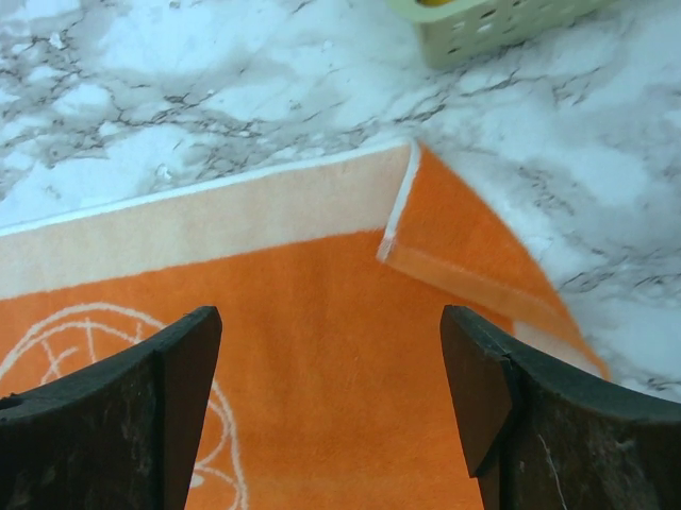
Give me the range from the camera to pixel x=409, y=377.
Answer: 0.272 m.
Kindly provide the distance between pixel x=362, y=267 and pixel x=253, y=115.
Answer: 0.117 m.
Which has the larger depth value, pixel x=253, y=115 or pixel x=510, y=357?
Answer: Pixel x=253, y=115.
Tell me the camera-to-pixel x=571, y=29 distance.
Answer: 0.251 m.
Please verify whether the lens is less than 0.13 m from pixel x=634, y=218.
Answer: No.
